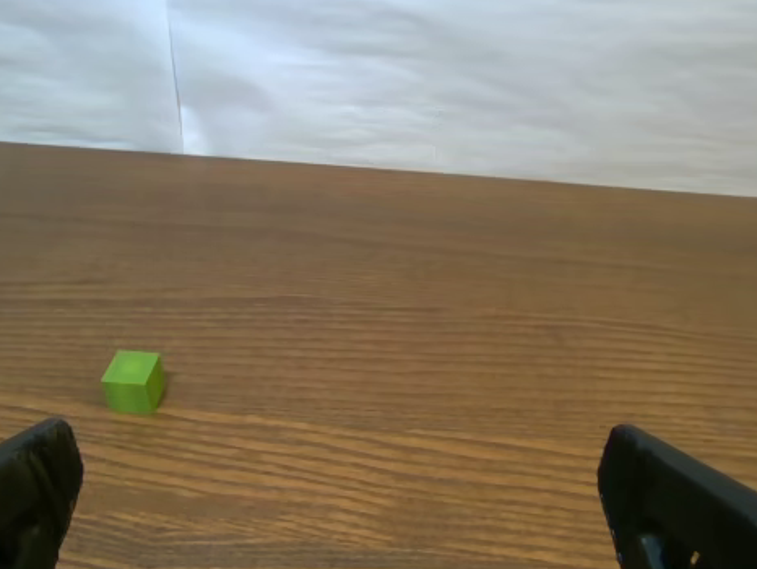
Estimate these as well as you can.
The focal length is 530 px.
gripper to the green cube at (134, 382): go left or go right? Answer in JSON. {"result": "left"}
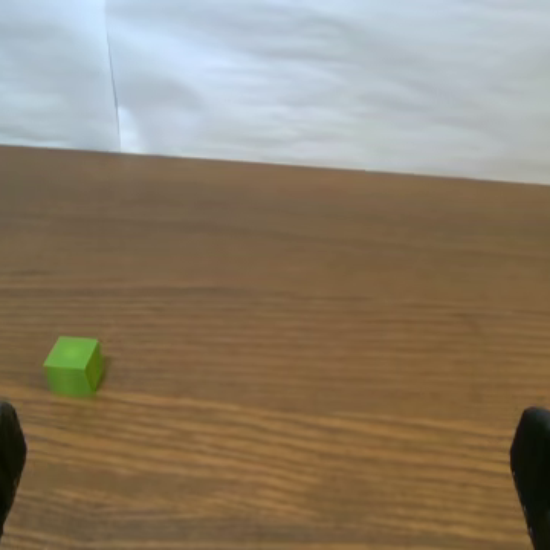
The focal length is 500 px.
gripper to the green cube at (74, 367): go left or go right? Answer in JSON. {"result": "left"}
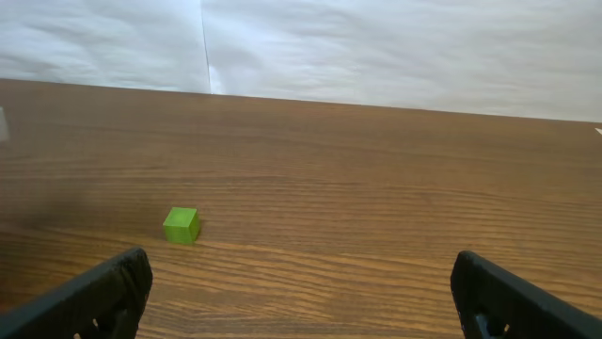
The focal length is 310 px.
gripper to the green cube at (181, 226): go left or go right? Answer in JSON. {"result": "left"}
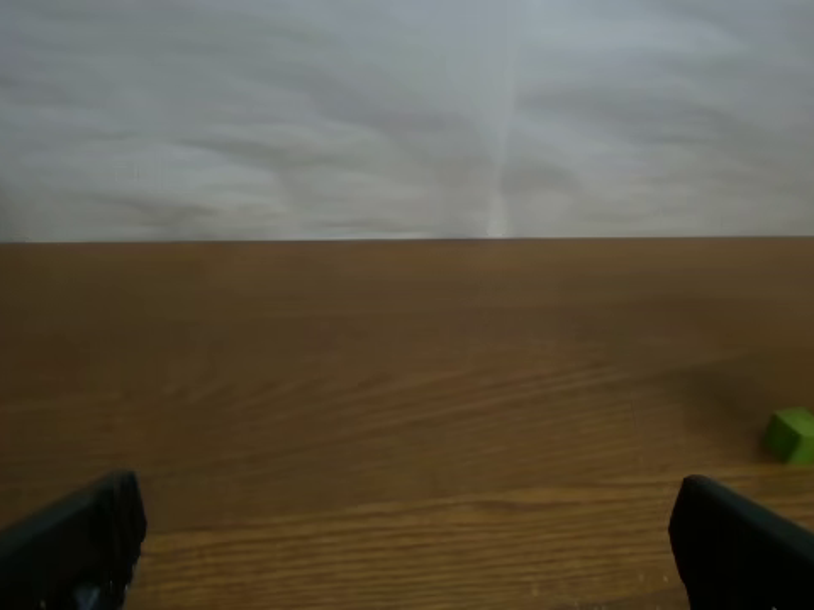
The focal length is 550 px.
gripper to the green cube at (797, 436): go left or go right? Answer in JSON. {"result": "right"}
